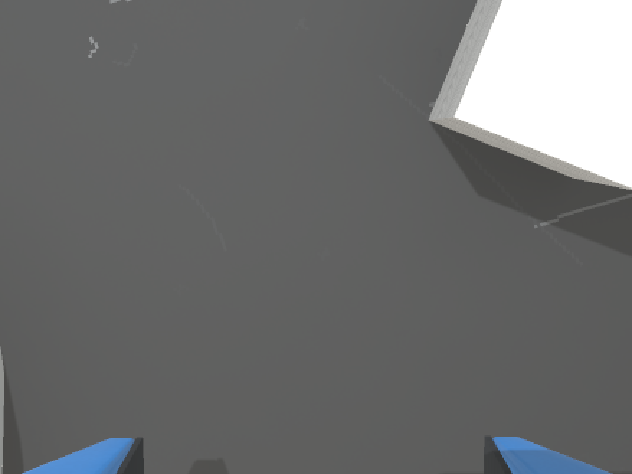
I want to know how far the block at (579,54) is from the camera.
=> 0.151 m
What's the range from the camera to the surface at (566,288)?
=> 0.204 m
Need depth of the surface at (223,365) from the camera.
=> 0.210 m
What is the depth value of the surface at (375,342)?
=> 0.208 m
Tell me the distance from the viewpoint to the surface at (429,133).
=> 0.201 m
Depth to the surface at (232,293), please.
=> 0.207 m
